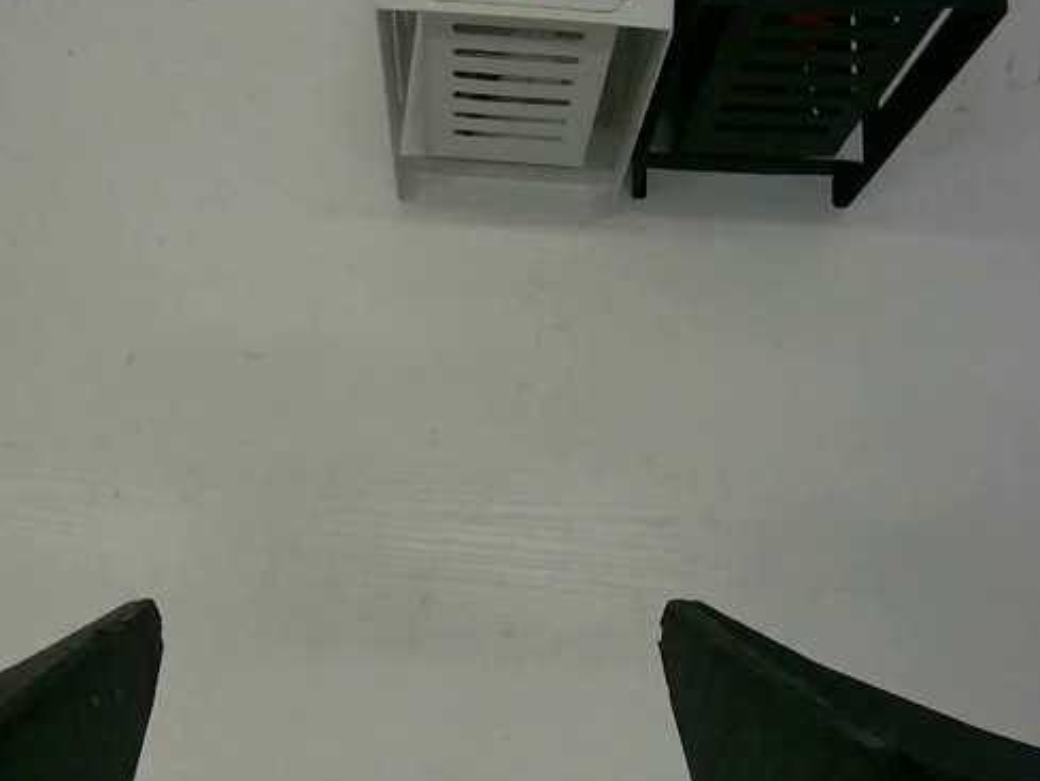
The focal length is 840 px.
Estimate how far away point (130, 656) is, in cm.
13.4
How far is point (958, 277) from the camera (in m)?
0.40
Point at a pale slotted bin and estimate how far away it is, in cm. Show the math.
Pixel: (520, 86)
Edge pixels: (386, 86), (653, 86)
Size in pixels = 653 - 386 = 267 px
Actual size ≈ 10.7 cm
Distance from the camera = focal length × actual size / size in pixels = 840 × 10.7 / 267 = 33.7 cm
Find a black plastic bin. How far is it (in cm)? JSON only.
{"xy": [783, 60], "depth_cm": 32.2}
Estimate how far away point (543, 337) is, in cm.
40.4
